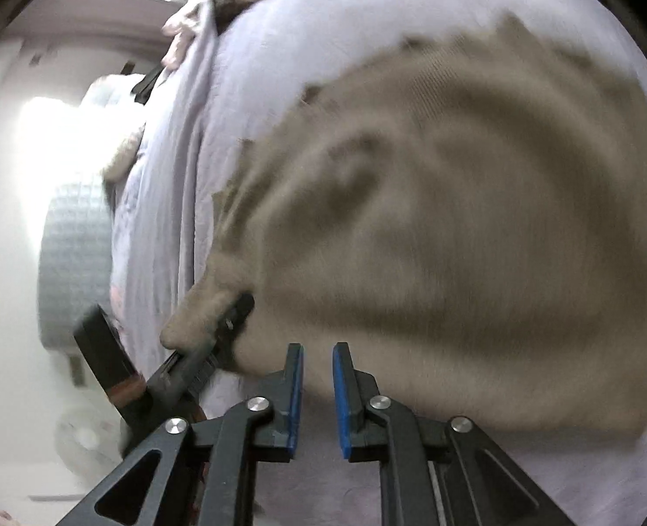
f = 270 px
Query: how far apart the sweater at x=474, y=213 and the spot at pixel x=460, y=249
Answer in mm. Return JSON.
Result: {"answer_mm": 24}
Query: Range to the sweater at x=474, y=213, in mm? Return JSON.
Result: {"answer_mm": 138}
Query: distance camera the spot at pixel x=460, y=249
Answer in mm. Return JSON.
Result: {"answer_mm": 141}
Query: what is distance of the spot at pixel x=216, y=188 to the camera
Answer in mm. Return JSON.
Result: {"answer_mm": 359}
